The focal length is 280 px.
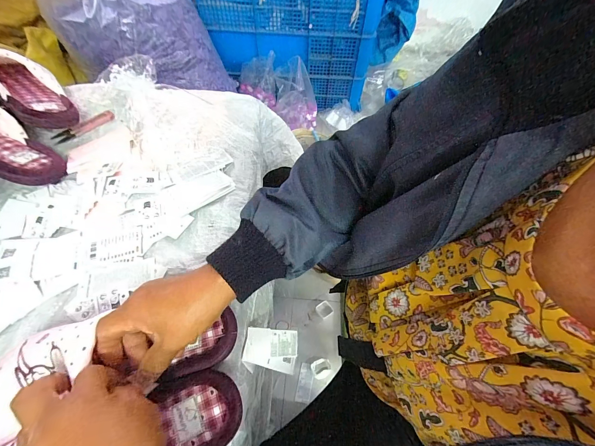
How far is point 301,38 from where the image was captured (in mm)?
1080

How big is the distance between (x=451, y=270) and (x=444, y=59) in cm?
177.4

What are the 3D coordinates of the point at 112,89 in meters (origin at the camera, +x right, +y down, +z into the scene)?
(-0.330, -0.238, 0.523)

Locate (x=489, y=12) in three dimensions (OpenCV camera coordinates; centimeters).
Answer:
(98.8, -108.0, 142.9)

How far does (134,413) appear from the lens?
224 millimetres

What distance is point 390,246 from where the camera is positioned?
237 mm

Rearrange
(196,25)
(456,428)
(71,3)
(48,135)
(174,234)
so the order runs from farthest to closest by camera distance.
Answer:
1. (196,25)
2. (71,3)
3. (48,135)
4. (174,234)
5. (456,428)

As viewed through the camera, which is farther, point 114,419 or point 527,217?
point 114,419

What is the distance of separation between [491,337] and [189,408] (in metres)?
0.272

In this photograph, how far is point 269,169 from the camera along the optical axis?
2.164 ft

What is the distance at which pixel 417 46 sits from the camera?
1589 mm

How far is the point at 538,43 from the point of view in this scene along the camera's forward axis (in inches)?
8.00

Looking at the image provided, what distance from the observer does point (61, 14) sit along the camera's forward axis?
75.8 centimetres

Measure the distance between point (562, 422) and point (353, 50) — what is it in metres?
1.286

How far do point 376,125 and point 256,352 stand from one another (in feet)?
1.068

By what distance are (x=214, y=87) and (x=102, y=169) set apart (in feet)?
2.125

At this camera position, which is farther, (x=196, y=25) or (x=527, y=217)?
(x=196, y=25)

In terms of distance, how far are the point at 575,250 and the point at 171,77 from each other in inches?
40.57

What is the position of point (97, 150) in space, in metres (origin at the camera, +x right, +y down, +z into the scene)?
(-0.317, -0.115, 0.465)

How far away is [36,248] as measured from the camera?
39.2 cm

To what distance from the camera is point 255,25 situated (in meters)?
1.035

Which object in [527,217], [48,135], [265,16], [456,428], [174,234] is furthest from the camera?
[265,16]
